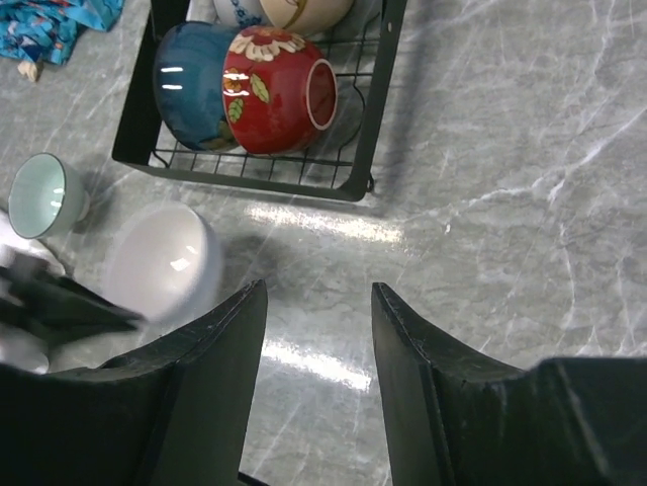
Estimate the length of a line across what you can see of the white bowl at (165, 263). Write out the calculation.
Physical size ≈ 11.2 cm
Opposite edges: (153, 323), (177, 203)
Apparent size = √((177 - 153)² + (323 - 203)²) = 122 px
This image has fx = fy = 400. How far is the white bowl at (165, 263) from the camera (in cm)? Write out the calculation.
Depth = focal length · physical size / apparent size = 400 · 11.2 / 122 = 36.7 cm
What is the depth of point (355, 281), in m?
0.386
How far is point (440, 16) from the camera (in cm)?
38.9
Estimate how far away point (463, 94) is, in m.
0.370
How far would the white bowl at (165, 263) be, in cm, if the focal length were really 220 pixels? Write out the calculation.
Depth = focal length · physical size / apparent size = 220 · 11.2 / 122 = 20.2 cm
